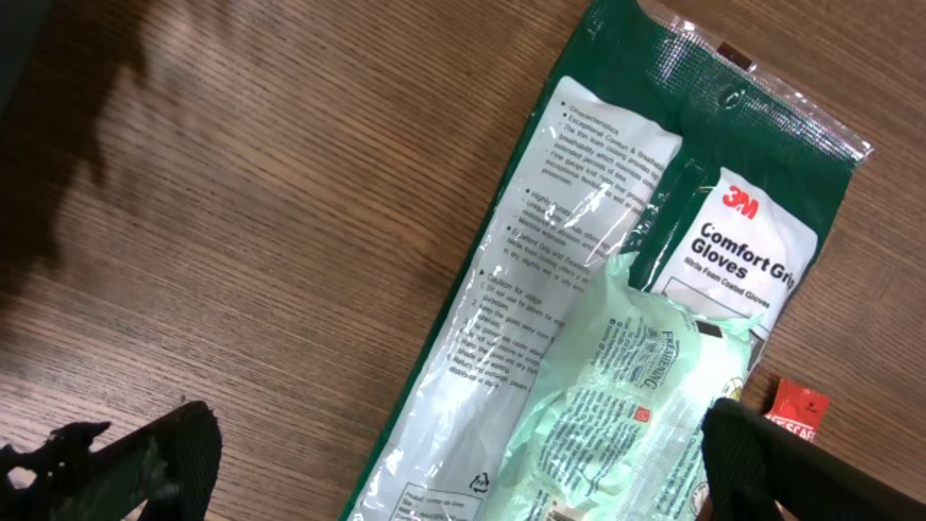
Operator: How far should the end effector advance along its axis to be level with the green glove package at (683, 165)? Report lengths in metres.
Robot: Approx. 0.107 m.
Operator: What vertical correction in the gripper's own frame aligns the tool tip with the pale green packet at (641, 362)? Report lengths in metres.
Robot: Move 0.023 m down.
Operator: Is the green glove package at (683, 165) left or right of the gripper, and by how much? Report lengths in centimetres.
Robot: Approximately 8.5 cm right.
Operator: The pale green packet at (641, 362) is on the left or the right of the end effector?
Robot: Pretty sure it's right.
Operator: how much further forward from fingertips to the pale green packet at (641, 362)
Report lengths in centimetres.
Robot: 5.1 cm forward.
